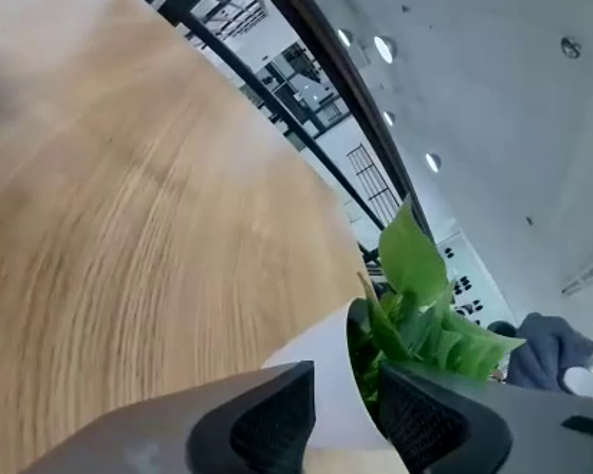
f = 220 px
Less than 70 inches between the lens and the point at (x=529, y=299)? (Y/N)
N
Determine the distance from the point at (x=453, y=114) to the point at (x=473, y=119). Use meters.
around 0.703 meters
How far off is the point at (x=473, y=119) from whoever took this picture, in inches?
around 129.3 inches
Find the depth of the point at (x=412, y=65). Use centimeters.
around 404.8 centimeters
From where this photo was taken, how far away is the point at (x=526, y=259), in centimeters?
around 318.3 centimeters
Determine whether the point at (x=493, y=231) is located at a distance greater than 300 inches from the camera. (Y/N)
N
